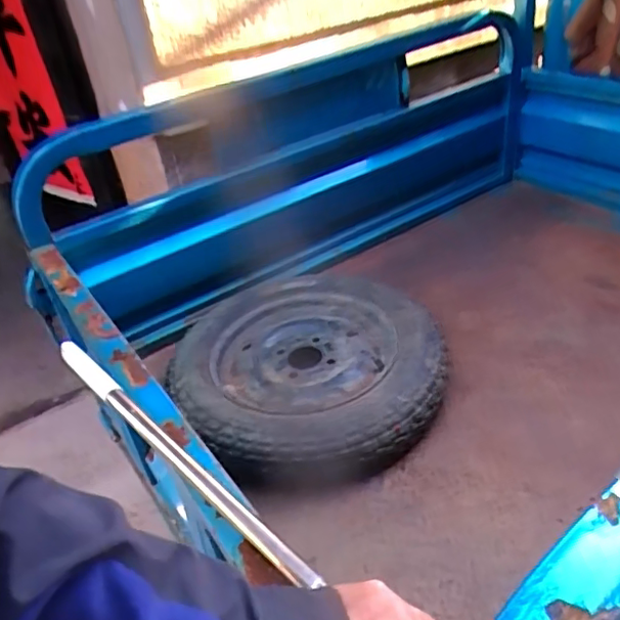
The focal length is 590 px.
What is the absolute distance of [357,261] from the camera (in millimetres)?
1320

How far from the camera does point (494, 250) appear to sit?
4.265ft

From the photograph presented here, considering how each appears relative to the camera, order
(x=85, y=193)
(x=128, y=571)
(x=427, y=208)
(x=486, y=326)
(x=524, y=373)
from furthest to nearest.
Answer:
(x=85, y=193), (x=427, y=208), (x=486, y=326), (x=524, y=373), (x=128, y=571)

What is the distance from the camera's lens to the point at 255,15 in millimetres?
1180

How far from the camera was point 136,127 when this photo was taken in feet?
3.065

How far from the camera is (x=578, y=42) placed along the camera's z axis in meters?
1.287

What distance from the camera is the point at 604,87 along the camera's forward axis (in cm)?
127.6

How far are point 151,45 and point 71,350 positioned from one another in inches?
32.40

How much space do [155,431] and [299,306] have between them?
57.4 centimetres

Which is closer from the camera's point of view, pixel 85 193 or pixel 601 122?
pixel 601 122

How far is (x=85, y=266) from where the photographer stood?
1.078m

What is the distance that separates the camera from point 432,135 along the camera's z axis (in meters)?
1.304

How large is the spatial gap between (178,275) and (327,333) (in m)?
0.324

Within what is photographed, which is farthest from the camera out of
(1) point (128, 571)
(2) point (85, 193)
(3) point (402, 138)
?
(2) point (85, 193)

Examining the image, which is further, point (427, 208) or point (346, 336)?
point (427, 208)

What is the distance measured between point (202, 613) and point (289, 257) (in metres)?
0.995

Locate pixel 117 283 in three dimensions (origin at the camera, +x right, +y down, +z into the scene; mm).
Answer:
(-356, -48, 1080)

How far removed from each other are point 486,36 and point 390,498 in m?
1.165

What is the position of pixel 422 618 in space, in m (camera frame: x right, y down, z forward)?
(0.072, 0.199, 0.377)

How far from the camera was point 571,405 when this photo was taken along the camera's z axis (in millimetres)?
907

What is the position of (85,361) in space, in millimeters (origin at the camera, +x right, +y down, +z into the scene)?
(-263, 60, 686)

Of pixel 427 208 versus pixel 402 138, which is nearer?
pixel 402 138

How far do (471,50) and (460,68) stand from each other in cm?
4.4
